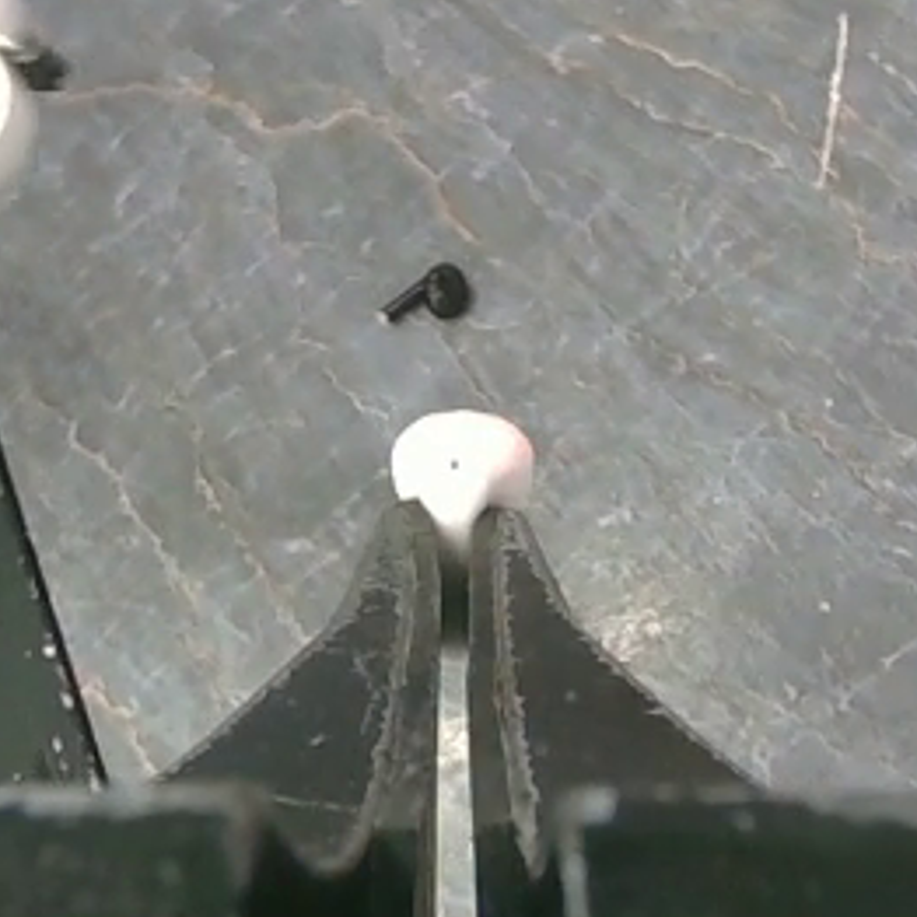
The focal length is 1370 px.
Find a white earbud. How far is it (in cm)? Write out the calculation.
Position in the image: (460, 460)
Edges: (425, 504), (509, 425)
Size in pixels = √((509 − 425)² + (504 − 425)²) = 115 px
Real size ≈ 1.3 cm
Distance from the camera = focal length × real size / size in pixels = 1370 × 1.3 / 115 = 15.5 cm
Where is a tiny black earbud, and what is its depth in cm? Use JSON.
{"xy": [442, 292], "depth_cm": 45.6}
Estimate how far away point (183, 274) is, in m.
0.499
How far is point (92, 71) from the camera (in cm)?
55.2
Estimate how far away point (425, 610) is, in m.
0.114
